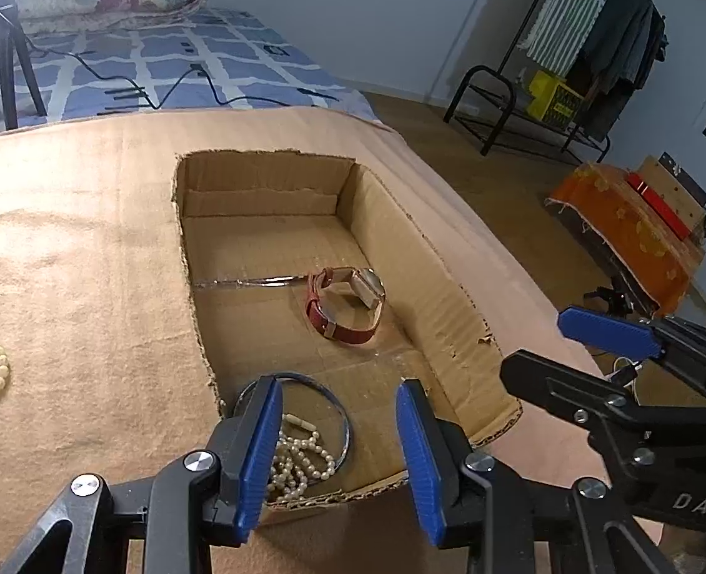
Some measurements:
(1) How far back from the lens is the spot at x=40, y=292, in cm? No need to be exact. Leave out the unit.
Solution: 21
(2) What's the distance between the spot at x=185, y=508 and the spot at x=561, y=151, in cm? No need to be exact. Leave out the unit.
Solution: 321
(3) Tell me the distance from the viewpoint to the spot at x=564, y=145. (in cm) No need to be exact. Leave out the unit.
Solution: 264
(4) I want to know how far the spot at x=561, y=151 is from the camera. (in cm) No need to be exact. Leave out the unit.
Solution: 257
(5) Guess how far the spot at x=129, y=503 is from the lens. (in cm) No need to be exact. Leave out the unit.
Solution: 6
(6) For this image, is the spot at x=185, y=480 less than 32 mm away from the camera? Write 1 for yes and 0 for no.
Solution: 0
